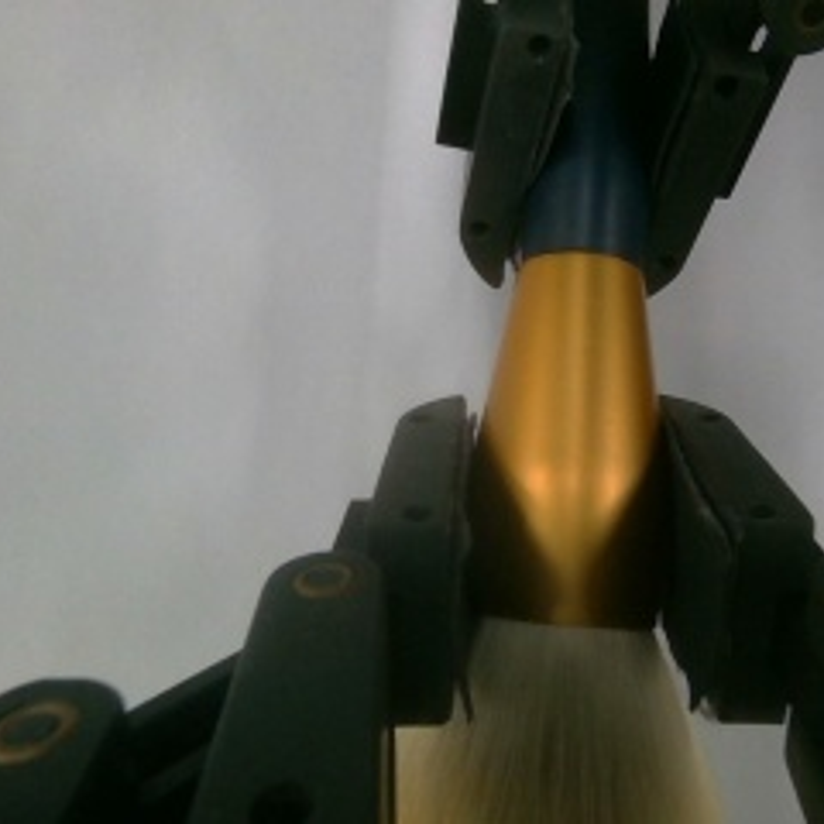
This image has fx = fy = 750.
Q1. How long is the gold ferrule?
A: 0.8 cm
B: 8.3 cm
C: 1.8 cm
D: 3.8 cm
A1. D

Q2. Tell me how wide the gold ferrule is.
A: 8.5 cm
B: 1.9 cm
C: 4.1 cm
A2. B

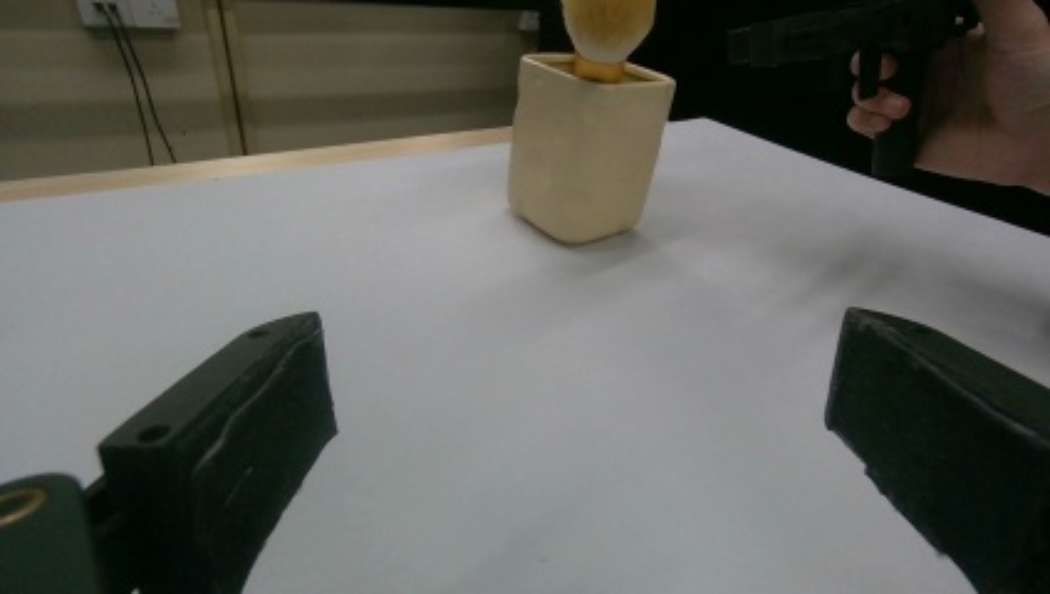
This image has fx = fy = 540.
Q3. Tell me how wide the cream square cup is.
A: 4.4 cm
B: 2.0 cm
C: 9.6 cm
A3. C

